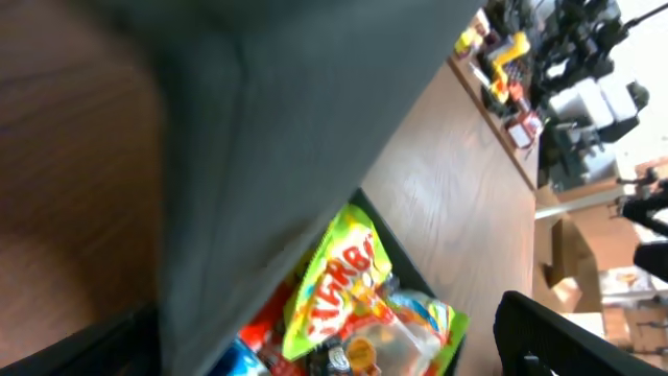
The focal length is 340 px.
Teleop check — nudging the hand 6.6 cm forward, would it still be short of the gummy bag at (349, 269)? yes
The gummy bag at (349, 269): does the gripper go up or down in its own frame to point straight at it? down
